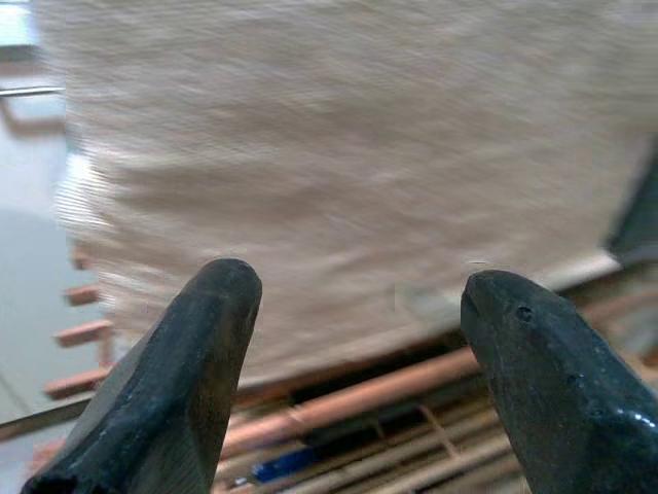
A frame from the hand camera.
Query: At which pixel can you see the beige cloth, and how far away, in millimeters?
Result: <339, 154>, 182 mm
